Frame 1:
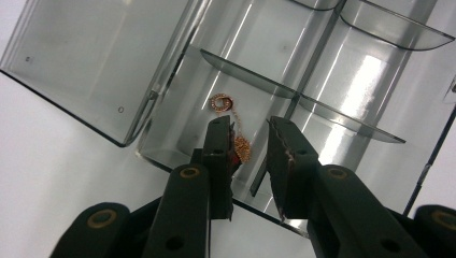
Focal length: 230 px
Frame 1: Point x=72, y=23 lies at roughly 15.7 centimetres from the camera.
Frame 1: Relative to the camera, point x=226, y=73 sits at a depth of 14.8 centimetres.
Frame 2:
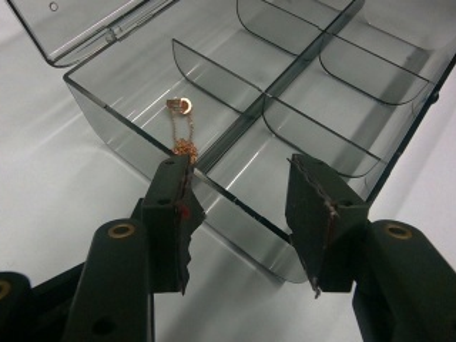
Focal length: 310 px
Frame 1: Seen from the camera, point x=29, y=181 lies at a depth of 15.9 centimetres.
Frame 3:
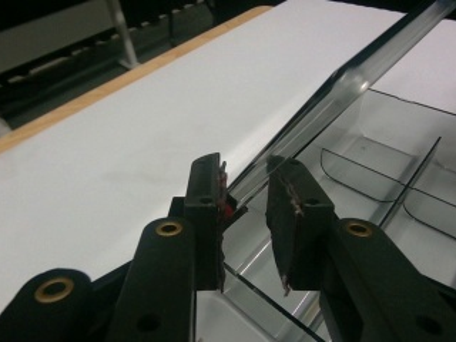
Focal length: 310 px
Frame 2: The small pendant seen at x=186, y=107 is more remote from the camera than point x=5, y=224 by 3.4 centimetres.
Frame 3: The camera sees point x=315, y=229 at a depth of 7.7 centimetres.
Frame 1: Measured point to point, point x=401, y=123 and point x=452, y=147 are 3.4 centimetres apart.
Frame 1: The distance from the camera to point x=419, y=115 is 12.5 centimetres.
